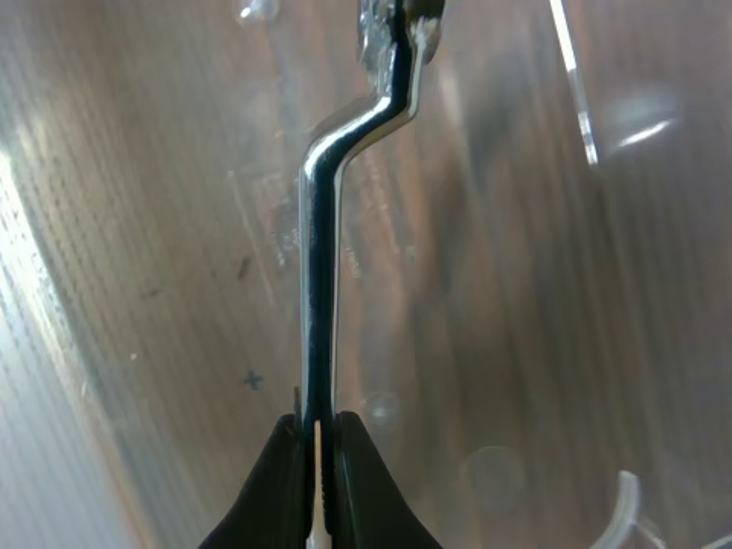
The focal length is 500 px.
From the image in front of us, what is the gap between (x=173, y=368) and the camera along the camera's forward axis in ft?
0.453

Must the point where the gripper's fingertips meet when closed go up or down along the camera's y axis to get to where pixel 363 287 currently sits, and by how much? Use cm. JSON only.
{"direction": "up", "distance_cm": 3.1}

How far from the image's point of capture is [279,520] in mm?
64

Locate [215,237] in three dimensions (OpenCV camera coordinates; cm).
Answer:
(-4.2, -1.1, 13.6)

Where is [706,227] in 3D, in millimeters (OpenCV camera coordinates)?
(106, -15, 166)

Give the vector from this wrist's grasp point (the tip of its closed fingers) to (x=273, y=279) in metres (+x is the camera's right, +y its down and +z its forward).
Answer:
(-0.016, -0.033, 0.046)

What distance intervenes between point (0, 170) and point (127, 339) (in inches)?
2.23

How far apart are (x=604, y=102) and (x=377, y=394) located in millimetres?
110

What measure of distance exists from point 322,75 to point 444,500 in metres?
0.135

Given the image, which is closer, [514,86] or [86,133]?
[86,133]

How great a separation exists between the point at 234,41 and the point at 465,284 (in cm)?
9.5

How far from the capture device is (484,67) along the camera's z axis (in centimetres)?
14.5

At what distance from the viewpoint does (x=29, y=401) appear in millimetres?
131

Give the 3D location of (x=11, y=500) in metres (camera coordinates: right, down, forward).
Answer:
(-0.103, 0.066, 0.133)

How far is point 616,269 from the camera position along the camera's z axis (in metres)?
0.162

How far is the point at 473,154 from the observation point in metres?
0.148

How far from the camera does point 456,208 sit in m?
0.149

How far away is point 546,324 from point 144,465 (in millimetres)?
129

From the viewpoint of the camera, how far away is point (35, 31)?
0.120m

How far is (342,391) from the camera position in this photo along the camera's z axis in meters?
0.149

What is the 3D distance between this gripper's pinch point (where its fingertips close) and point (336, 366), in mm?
53

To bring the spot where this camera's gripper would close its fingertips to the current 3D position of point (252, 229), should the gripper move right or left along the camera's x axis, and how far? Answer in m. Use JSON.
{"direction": "left", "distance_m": 0.022}

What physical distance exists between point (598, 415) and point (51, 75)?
0.627 feet

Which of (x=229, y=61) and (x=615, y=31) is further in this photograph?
(x=615, y=31)

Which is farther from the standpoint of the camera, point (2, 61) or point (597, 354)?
point (597, 354)
